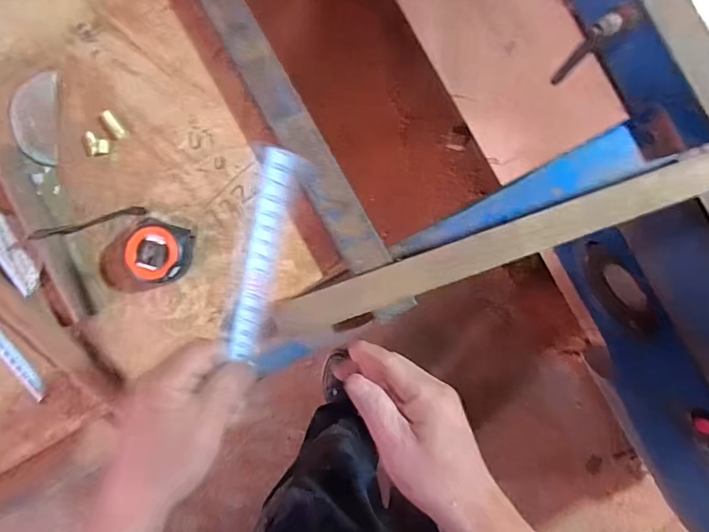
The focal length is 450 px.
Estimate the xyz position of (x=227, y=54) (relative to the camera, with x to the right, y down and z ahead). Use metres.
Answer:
(-0.127, -0.211, 0.448)

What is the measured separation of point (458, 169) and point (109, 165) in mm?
996

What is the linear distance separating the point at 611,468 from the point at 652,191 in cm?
112.4

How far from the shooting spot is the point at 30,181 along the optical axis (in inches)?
17.80

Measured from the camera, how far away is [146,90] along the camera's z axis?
0.465 metres

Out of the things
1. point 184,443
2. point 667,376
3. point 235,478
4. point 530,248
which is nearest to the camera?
point 184,443

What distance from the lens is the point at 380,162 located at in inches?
48.89

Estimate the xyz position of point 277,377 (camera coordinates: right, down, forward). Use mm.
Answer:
(-220, 313, 1270)

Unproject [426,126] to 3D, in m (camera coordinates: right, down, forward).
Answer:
(0.195, -0.383, 1.264)

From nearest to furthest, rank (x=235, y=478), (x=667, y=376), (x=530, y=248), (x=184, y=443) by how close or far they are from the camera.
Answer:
(x=184, y=443) → (x=530, y=248) → (x=667, y=376) → (x=235, y=478)

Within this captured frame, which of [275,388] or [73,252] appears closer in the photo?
[73,252]

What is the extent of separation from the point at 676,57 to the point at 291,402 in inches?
43.63

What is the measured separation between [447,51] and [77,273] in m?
0.933

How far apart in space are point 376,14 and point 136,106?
102.1cm

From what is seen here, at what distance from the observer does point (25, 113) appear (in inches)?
18.16

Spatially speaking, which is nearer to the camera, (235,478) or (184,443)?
(184,443)

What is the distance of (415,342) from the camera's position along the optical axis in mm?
1352

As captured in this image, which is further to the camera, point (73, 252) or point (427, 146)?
point (427, 146)

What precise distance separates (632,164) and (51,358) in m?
0.634

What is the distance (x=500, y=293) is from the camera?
128.5cm

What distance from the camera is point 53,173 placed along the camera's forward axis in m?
0.463

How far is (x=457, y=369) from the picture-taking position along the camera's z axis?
53.56 inches

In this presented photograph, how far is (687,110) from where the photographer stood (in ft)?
1.482
